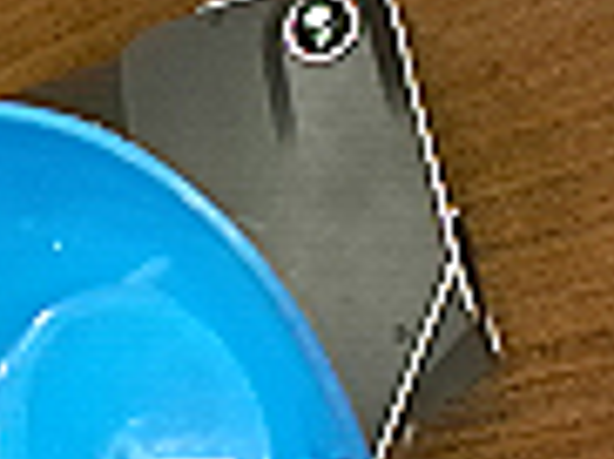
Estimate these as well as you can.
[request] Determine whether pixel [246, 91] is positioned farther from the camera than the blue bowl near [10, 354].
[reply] Yes
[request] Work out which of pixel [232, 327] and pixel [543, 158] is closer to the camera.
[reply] Pixel [232, 327]
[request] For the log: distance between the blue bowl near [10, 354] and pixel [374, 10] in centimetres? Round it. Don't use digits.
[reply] Thirty-seven centimetres
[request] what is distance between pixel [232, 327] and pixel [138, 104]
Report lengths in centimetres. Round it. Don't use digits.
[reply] Thirty-eight centimetres
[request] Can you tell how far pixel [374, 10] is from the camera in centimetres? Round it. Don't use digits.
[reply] Forty-six centimetres
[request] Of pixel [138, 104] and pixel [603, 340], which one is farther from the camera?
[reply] Pixel [603, 340]
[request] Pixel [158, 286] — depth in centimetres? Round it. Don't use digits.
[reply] Seventeen centimetres
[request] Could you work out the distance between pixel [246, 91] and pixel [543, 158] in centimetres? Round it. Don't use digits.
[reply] Twenty-nine centimetres
